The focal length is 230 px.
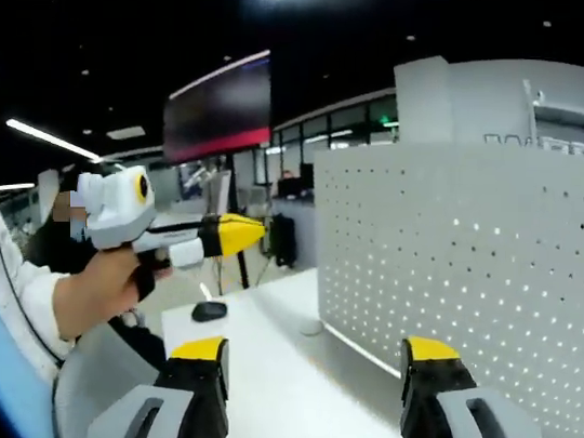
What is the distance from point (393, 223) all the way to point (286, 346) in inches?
12.56

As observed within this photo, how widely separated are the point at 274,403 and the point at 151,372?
225 millimetres

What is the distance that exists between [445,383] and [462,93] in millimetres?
3089

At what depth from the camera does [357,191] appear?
33.4 centimetres

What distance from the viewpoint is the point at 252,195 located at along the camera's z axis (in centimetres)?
512.7

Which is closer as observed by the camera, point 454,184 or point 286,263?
point 454,184

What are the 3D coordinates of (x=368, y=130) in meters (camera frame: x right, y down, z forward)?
(1.360, -1.651, 3.816)

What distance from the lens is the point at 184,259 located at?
185 millimetres

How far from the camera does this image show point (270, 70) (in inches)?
24.81

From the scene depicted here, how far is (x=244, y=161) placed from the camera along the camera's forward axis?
17.253 feet

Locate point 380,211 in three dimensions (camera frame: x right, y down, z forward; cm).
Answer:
(12.2, -1.2, 30.2)

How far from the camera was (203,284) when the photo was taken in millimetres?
2476

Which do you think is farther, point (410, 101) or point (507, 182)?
point (410, 101)

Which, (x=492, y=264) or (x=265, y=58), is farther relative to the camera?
(x=265, y=58)

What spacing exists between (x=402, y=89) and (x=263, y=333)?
10.188 feet

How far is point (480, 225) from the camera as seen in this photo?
17.9cm

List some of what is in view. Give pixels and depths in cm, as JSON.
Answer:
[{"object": "white table", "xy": [278, 377], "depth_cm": 32.8}, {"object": "mounting plate", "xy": [505, 280], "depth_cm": 15.4}]

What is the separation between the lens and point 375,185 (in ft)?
0.990
